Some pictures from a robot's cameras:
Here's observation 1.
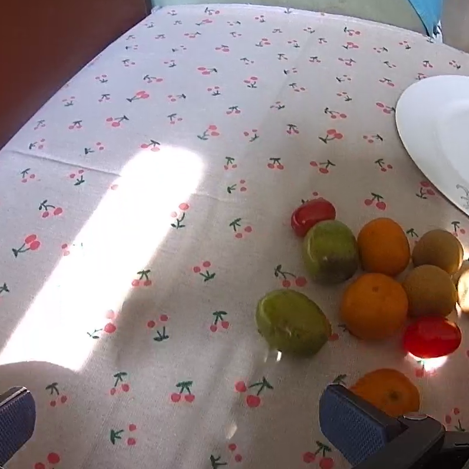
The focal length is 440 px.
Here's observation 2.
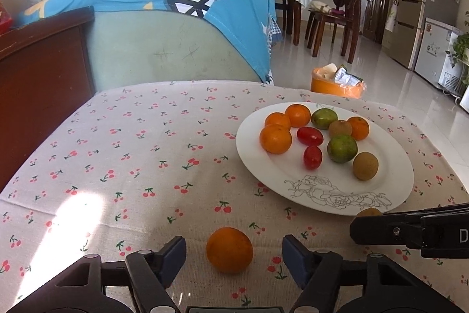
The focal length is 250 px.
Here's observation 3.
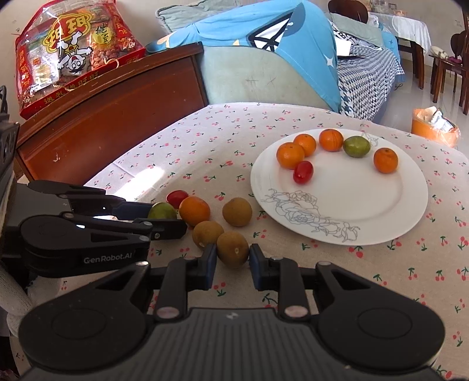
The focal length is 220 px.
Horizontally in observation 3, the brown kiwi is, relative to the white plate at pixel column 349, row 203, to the left.
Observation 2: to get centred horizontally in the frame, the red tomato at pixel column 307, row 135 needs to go left.
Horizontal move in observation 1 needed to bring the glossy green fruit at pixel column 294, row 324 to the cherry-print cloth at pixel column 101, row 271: left.
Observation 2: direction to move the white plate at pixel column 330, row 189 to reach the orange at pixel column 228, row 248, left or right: left
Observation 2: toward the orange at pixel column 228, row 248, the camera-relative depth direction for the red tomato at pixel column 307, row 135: closer
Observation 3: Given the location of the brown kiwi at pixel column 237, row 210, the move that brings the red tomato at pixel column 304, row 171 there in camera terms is 7.1 centimeters to the left, 3.9 centimeters down and 2.0 centimeters back.
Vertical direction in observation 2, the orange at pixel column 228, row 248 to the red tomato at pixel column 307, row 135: up.
